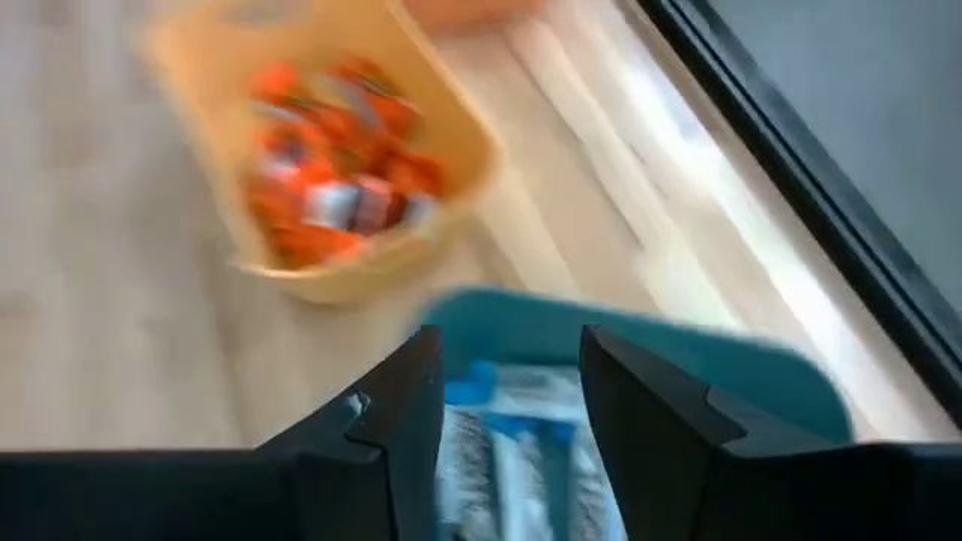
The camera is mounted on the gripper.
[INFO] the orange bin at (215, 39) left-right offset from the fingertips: 179 mm left.
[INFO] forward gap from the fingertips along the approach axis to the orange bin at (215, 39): 247 mm.
